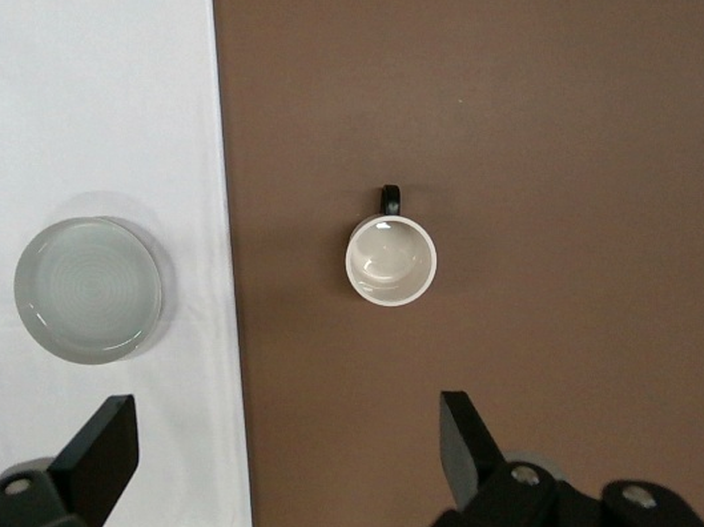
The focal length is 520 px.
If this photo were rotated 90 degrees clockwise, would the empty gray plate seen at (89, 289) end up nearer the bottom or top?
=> top
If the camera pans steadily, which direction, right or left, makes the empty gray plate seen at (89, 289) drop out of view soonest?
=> right
